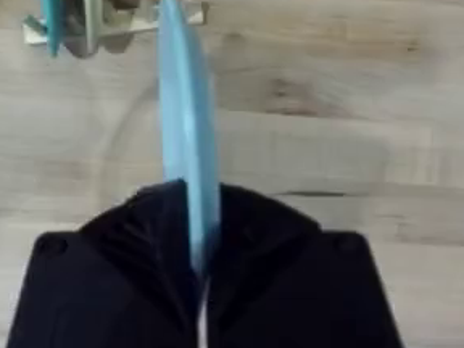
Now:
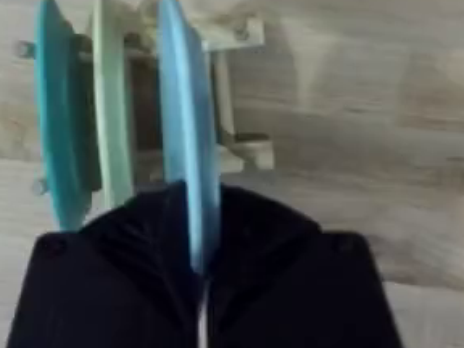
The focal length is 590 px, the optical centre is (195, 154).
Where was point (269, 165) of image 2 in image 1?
[198, 21]
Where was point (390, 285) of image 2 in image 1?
[296, 118]
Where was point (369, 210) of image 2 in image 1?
[277, 58]
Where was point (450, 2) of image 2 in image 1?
out of view
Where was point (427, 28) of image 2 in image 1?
out of view
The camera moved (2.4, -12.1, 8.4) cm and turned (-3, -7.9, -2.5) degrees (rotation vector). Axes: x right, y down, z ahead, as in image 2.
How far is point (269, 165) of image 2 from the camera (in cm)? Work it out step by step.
In image 1: (198, 21)
Lens distortion: small
With the camera's turn undone = (198, 21) rotated by (3, 7.9, 2.5) degrees = (287, -12)
Parallax in y = -12 − 165 = -177 px
Pixels from centre = -12 − 154 = -166 px
Depth = (focal length × move down − pixels from centre × move ahead) ÷ parallax = (590 × (-12.1) − (-166) × 8.4) ÷ (-177) = (-7139 − (-1394.4)) ÷ (-177) = -5744.6 ÷ (-177) = 32.5 cm
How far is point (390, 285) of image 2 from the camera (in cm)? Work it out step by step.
In image 1: (296, 118)
Lens distortion: small
With the camera's turn undone = (296, 118) rotated by (3, 7.9, 2.5) degrees = (385, 91)
Parallax in y = 91 − 285 = -194 px
Pixels from centre = 91 − 154 = -63 px
Depth = (focal length × move down − pixels from centre × move ahead) ÷ parallax = (590 × (-12.1) − (-63) × 8.4) ÷ (-194) = (-7139 − (-529.2)) ÷ (-194) = -6609.8 ÷ (-194) = 34.1 cm
